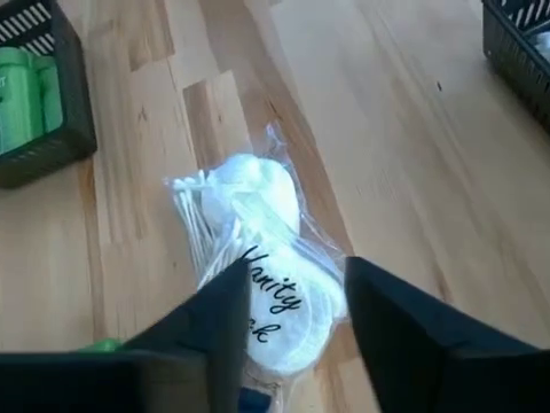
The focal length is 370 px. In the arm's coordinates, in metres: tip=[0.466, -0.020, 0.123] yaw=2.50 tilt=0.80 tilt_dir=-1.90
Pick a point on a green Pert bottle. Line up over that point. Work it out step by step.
Green Pert bottle: pixel (17, 126)
Spot straight below the gripper: (348, 314)
Error right in the picture ≈ -0.228 m
Error up in the picture ≈ 0.135 m
Picture right, in the arm's axes = (cos(yaw), sin(yaw)) = (cos(2.50), sin(2.50)) = (-0.801, 0.598)
Picture up, in the arm's axes = (-sin(yaw), cos(yaw)) = (-0.598, -0.801)
Move = error right × picture right + error up × picture up = -0.228 × (-0.801, 0.598) + 0.135 × (-0.598, -0.801) = (0.102, -0.244) m
New position = tip + move = (0.466, -0.020) + (0.102, -0.244) = (0.568, -0.264) m
Length of the move = √(0.102² + (-0.244)²) = 0.264 m
Lined up before the move (within 0.02 m)? 0.264 ≥ 0.02, so no
